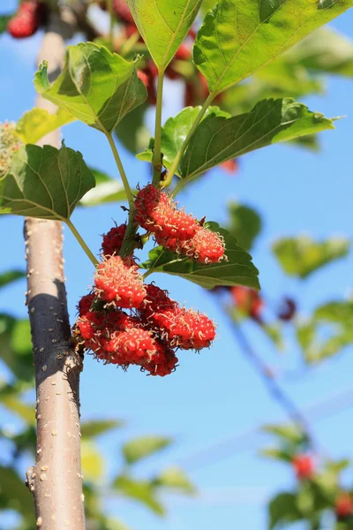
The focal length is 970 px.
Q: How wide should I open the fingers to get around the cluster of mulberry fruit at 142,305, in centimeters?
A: 3.3
